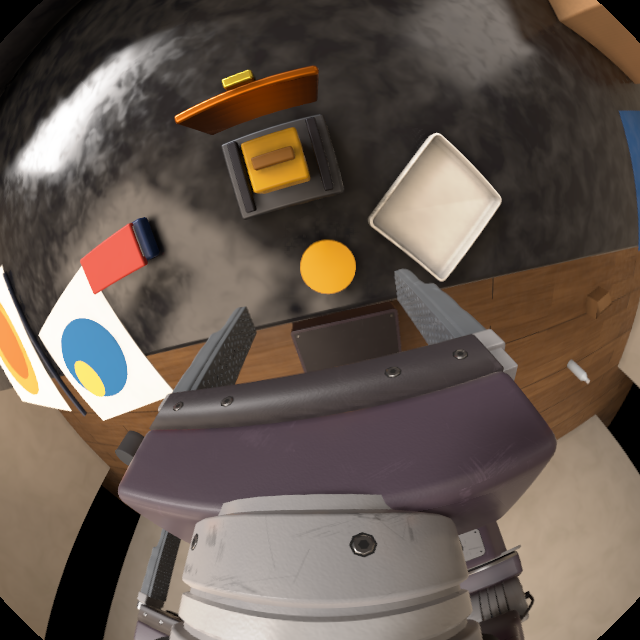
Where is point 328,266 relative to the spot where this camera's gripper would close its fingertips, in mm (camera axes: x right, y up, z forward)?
(8, 49, 103)

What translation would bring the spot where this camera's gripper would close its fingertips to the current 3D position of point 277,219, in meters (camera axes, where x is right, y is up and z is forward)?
(-0.050, 0.101, 0.086)

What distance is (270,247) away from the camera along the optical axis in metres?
0.29

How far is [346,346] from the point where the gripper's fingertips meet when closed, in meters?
0.76

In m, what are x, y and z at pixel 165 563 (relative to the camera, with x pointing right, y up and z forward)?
(-0.159, -0.250, 0.140)

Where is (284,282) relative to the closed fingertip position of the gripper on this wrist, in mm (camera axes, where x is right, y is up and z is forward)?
(-45, 33, 120)

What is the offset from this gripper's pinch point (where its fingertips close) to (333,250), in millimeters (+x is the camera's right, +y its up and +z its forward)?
(14, 66, 95)

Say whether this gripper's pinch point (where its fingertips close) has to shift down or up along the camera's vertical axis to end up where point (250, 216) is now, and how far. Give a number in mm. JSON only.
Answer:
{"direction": "up", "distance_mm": 94}

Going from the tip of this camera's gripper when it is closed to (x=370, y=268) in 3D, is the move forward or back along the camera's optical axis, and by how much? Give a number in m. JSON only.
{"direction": "forward", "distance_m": 0.112}

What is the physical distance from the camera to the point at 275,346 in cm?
122.1

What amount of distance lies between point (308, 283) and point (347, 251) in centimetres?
5.9

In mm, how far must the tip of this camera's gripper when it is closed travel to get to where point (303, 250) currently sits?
125

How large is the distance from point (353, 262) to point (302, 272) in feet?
0.20

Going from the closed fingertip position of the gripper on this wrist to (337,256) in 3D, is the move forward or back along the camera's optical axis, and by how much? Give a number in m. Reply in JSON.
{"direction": "forward", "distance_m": 0.098}

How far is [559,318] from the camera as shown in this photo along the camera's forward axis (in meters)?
1.15

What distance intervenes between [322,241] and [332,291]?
0.06m

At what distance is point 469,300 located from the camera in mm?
1108

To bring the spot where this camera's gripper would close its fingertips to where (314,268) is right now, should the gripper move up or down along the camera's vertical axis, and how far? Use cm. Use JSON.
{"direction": "up", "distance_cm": 4.7}

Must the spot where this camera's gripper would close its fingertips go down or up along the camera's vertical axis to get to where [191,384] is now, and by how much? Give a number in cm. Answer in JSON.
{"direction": "down", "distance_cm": 4.2}

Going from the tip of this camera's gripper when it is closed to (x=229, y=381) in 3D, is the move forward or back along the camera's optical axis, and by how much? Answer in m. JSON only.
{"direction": "back", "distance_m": 0.051}
